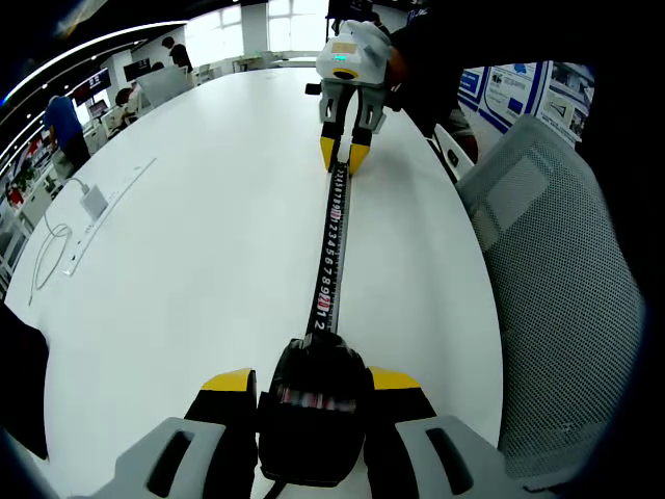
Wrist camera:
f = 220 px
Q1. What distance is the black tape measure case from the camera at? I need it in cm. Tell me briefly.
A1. Looks like 7.7 centimeters.

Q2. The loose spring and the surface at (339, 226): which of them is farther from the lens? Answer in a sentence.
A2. I don't see any loose spring in this image.

